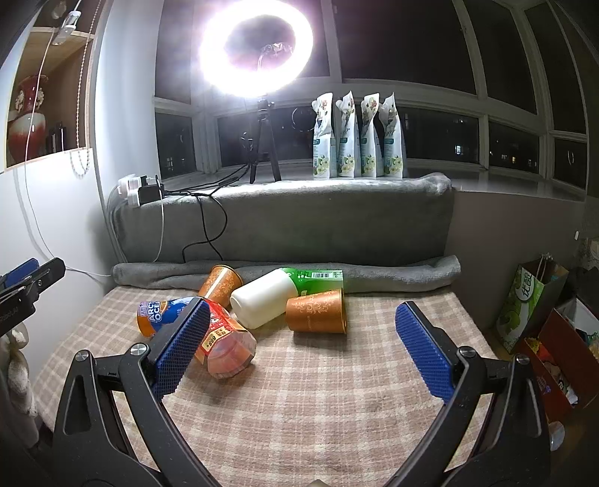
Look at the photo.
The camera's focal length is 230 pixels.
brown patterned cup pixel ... <316, 310>
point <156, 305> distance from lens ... 0.316 m
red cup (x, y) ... <227, 347>
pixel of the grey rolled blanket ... <393, 275>
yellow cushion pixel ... No yellow cushion in this image
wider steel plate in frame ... Nope
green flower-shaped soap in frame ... Nope
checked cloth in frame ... Yep
